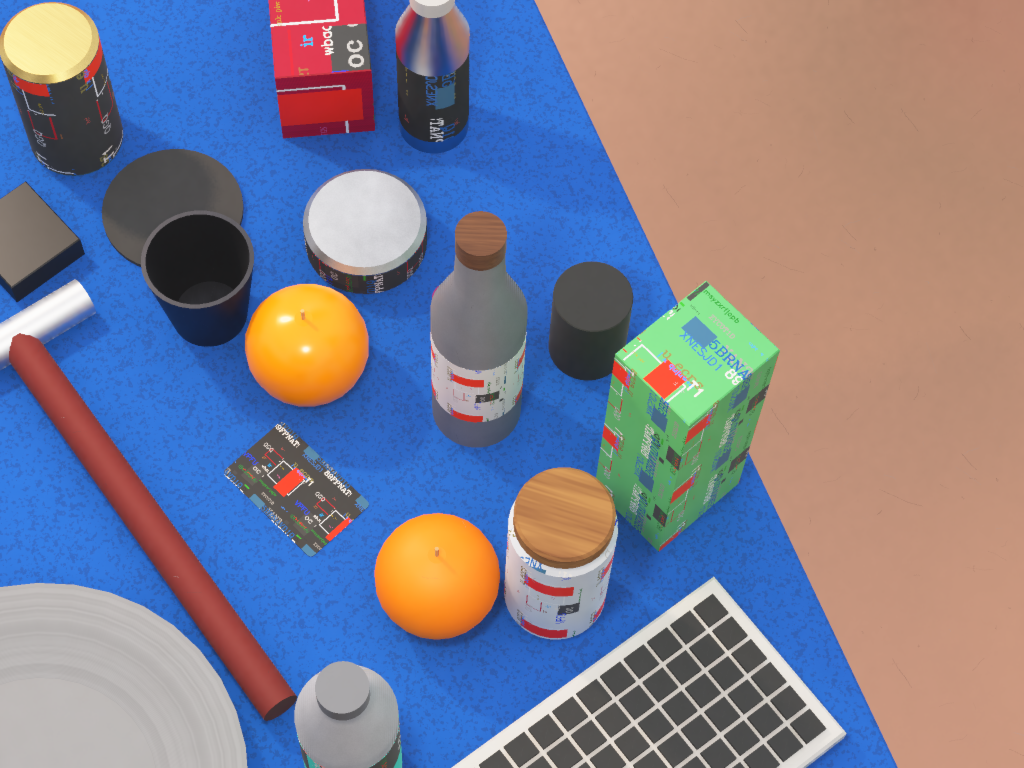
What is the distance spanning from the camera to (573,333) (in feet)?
4.418

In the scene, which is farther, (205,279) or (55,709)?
(205,279)

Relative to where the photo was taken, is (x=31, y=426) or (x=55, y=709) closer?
(x=55, y=709)

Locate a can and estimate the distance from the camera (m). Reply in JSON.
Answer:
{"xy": [62, 87], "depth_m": 1.364}

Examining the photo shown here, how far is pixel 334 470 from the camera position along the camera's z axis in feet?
4.484

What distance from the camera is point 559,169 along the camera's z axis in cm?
147.6

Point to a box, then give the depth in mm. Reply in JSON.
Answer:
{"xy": [683, 413], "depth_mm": 1176}

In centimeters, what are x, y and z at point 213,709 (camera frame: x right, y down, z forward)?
(-18.5, 20.1, 127.4)

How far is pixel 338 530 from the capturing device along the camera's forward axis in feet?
4.422

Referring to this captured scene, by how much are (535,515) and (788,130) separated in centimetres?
128.8

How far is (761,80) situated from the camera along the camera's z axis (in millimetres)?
2433

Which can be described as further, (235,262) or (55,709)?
(235,262)

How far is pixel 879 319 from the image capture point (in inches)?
90.34

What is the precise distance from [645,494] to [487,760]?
0.193 m

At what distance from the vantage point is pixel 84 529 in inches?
52.93

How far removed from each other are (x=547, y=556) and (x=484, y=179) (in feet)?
1.211

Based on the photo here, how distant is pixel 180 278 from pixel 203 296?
2.2 cm

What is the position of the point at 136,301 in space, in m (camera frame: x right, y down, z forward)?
(-0.259, -0.057, 1.420)

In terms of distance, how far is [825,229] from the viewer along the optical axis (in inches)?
92.30
